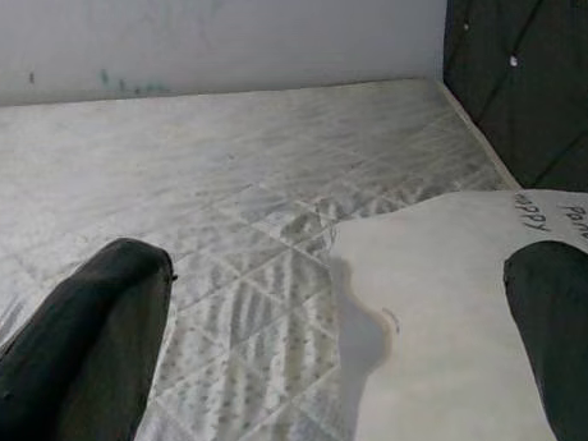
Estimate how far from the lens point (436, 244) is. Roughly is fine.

0.47 meters

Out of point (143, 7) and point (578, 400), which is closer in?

point (578, 400)

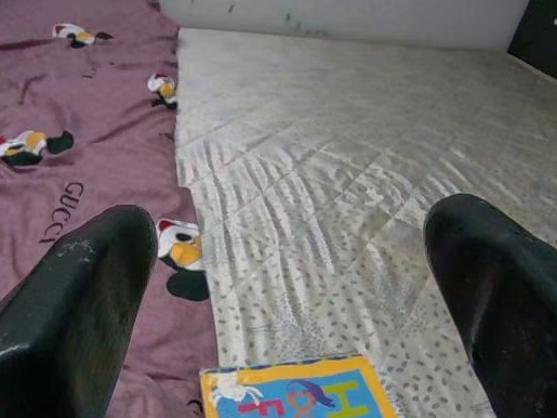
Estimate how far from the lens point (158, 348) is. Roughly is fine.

0.43 meters

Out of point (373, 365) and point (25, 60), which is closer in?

point (373, 365)

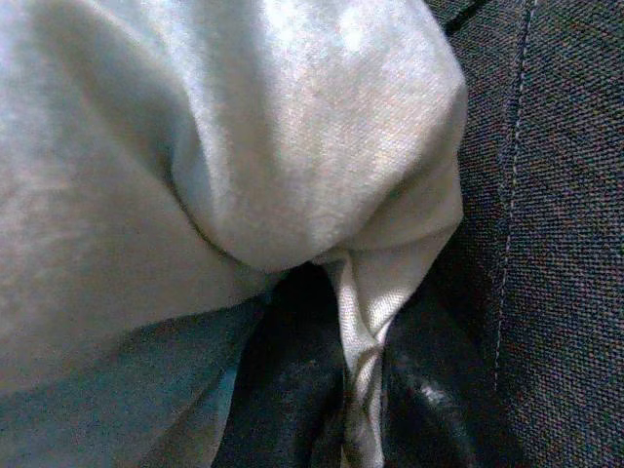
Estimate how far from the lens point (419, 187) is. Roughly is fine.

0.06 meters

